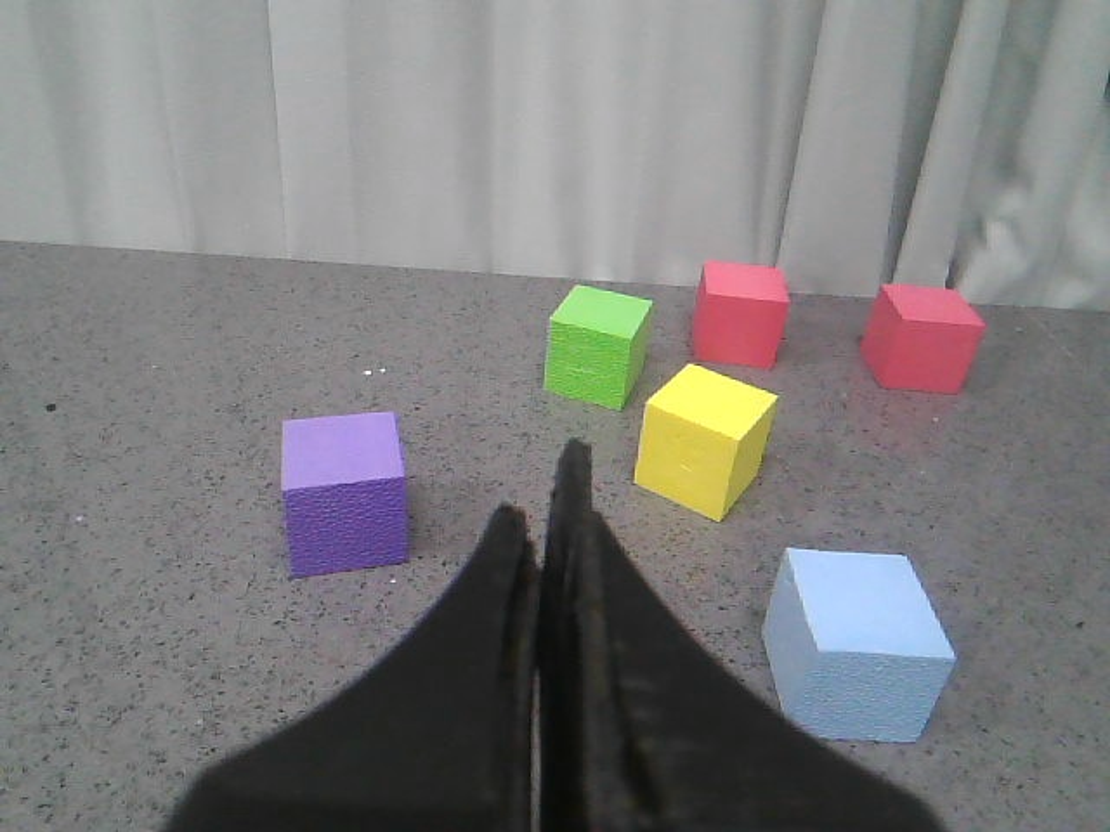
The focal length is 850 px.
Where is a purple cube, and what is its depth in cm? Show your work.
Location: (340, 460)
Opposite edges: (337, 417), (351, 569)
Size in the image = √((351 - 337)² + (569 - 417)²) = 153 px
True size ≈ 8.2 cm
Distance = focal length · true size / size in the image = 850 · 8.2 / 153 = 45.6 cm
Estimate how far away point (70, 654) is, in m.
0.401
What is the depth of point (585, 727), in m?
0.076
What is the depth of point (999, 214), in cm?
75.8
